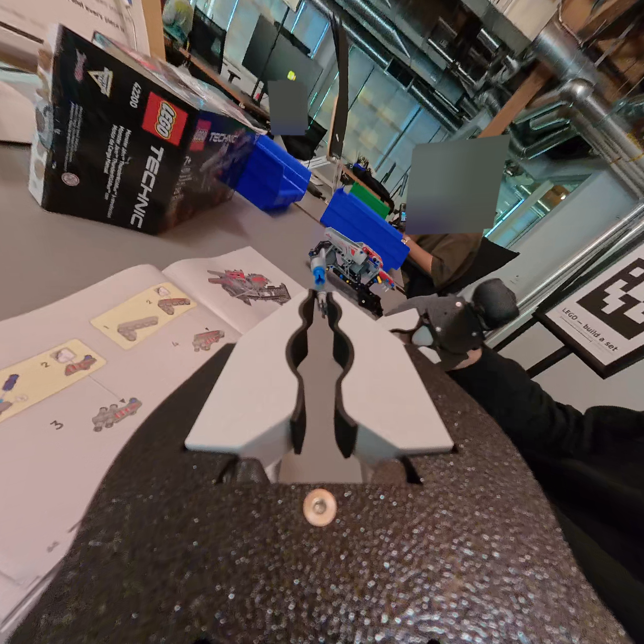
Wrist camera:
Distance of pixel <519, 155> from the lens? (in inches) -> 168.9
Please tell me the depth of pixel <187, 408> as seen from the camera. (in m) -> 0.073
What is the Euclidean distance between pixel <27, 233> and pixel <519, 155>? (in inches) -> 231.5
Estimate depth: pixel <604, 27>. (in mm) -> 2402
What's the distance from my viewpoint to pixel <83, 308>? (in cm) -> 19.2
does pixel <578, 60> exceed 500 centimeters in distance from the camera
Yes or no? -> no
